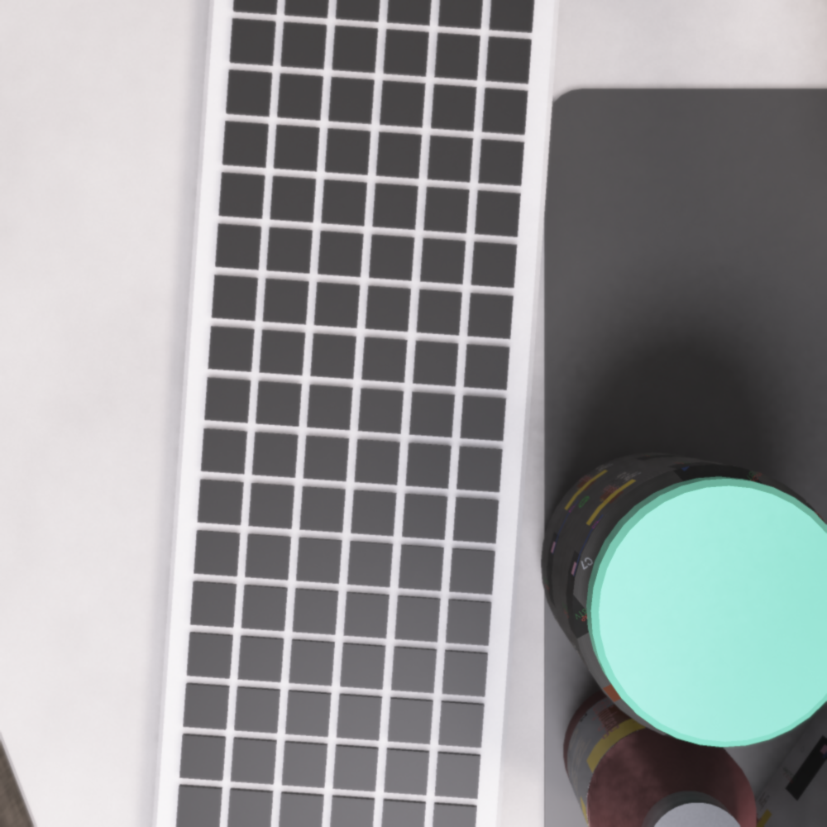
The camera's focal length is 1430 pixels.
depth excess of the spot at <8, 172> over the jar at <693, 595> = 135 mm
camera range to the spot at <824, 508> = 544 mm
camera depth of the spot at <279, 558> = 529 mm
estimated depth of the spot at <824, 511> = 544 mm
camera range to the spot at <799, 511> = 410 mm
